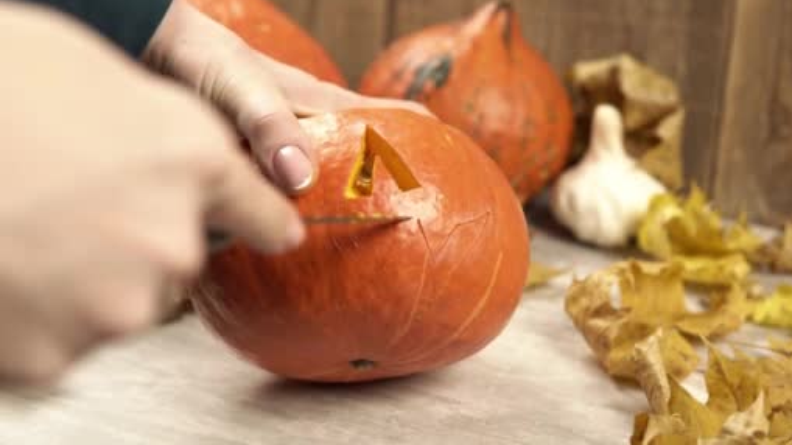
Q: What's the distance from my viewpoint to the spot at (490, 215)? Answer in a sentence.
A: From where the picture was taken, the spot at (490, 215) is about 1.005 m away.
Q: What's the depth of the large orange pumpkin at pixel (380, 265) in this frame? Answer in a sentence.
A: The estimated depth of the large orange pumpkin at pixel (380, 265) from the camera is 0.963 m.
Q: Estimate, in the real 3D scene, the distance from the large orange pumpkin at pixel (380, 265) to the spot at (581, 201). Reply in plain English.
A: Straight-line distance, the large orange pumpkin at pixel (380, 265) to the spot at (581, 201): 0.463 m.
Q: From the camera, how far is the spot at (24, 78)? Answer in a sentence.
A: The camera depth at the spot at (24, 78) is 0.640 m.
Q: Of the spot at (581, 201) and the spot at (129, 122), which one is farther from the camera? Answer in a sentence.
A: As for the spot at (129, 122) and the spot at (581, 201), the farther away is the spot at (581, 201).
